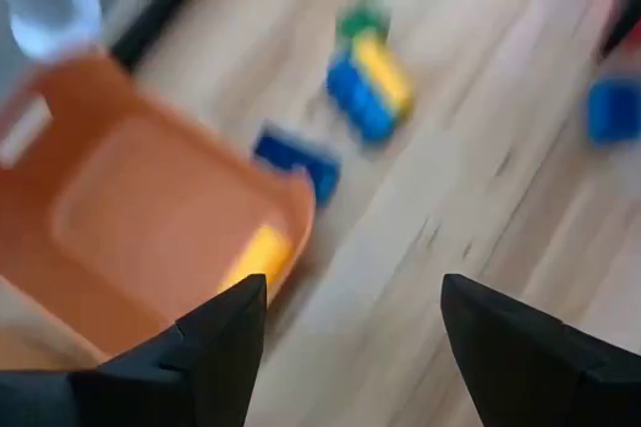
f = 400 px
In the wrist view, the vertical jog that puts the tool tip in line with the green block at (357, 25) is 3.8 inches up.
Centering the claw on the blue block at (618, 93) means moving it 8.5 inches to the right and 1.8 inches up.
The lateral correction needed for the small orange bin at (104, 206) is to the left.
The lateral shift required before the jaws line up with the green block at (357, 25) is 0.8 inches to the right.
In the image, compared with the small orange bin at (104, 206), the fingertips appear lower.
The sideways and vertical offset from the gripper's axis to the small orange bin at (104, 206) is 7.0 inches to the left and 1.4 inches down.
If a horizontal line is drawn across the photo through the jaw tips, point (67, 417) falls below it.
